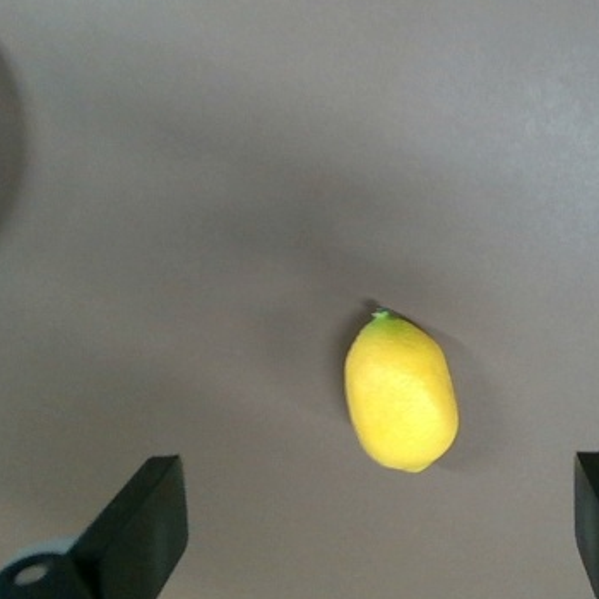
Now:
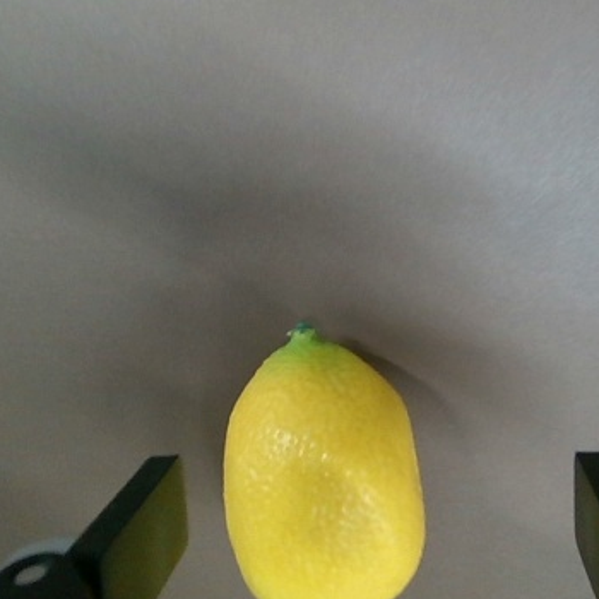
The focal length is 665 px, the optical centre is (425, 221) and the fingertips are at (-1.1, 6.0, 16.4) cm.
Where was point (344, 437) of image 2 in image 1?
[410, 367]
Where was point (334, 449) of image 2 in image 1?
[405, 373]
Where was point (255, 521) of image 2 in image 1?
[367, 411]
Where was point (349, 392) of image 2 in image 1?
[411, 344]
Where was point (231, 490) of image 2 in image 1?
[353, 396]
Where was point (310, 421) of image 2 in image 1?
[392, 360]
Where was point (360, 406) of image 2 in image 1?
[417, 351]
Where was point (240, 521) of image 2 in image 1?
[359, 411]
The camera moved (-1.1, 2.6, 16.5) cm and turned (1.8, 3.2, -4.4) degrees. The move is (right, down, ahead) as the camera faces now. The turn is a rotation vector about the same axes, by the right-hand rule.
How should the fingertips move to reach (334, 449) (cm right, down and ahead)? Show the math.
In image 1: (405, 373)
Lens distortion: small
Without the rotation = (405, 373) rotated by (-1.8, -3.2, 4.4) degrees = (355, 392)
Disparity in y = 392 - 449 = -57 px
Pixels from centre = 392 - 221 = 171 px
Depth = (focal length * move down - pixels from centre * move ahead) / disparity = (665 * 2.6 - 171 * 16.5) / (-57) = (1729 - 2821.5) / (-57) = -1092.5 / (-57) = 19.2 cm
Right of the camera = (x - centre x) * depth / focal length = (334 - 425) * 19.2 / 665 = -2.6 cm
Down from the camera = (y - centre y) * depth / focal length = (449 - 221) * 19.2 / 665 = 6.6 cm
From the fingertips = (right, down, depth) - fingertips = (-2.6, 6.6, 19.2) - (-1.1, 6.0, 16.4) = (-1.5, 0.6, 2.8) cm
Between the fingers? no
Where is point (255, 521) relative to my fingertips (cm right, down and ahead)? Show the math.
In image 1: (367, 411)
Lens distortion: small
Without the rotation = (367, 411) rotated by (-1.8, -3.2, 4.4) degrees = (313, 429)
Disparity in y = 429 - 521 = -92 px
Pixels from centre = 429 - 221 = 208 px
Depth = (focal length * move down - pixels from centre * move ahead) / disparity = (665 * 2.6 - 208 * 16.5) / (-92) = (1729 - 3432) / (-92) = -1703 / (-92) = 18.5 cm
Right of the camera = (x - centre x) * depth / focal length = (255 - 425) * 18.5 / 665 = -4.7 cm
Down from the camera = (y - centre y) * depth / focal length = (521 - 221) * 18.5 / 665 = 8.3 cm
From the fingertips = (right, down, depth) - fingertips = (-4.7, 8.3, 18.5) - (-1.1, 6.0, 16.4) = (-3.6, 2.3, 2.1) cm
Between the fingers? no
